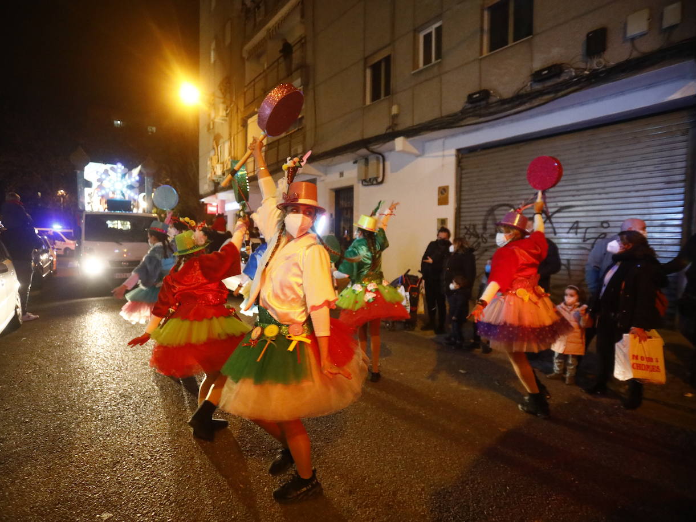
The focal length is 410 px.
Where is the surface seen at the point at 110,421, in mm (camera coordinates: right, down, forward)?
(-2131, 1442, 3557)

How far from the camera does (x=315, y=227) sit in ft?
9.35

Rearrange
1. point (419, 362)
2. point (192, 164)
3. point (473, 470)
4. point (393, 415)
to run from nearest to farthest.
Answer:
point (473, 470) → point (393, 415) → point (419, 362) → point (192, 164)

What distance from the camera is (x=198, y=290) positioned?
3507mm

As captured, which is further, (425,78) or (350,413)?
(425,78)

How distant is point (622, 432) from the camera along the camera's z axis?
364 cm

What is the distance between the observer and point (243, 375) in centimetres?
236

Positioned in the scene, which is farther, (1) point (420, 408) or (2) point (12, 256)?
(2) point (12, 256)

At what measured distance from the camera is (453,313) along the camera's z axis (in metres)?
6.46

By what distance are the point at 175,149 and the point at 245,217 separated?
108ft

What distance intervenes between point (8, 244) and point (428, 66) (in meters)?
10.1

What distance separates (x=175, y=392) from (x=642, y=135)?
8383 mm

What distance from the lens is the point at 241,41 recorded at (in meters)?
20.6

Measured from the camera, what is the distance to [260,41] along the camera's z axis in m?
18.2

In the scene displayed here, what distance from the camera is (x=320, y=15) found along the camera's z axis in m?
14.2

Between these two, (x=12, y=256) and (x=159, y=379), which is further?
(x=12, y=256)

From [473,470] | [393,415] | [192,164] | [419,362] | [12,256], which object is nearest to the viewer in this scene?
[473,470]

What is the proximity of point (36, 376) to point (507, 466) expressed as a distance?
5.04 metres

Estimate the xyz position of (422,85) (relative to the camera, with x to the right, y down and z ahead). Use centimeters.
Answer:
(193, -461, 1077)

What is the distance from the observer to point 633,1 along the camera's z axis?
6.96 m

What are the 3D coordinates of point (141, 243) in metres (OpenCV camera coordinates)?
(-5.84, -0.49, 11.26)

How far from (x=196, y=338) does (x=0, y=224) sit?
23.6ft

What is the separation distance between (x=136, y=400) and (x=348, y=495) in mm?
2534
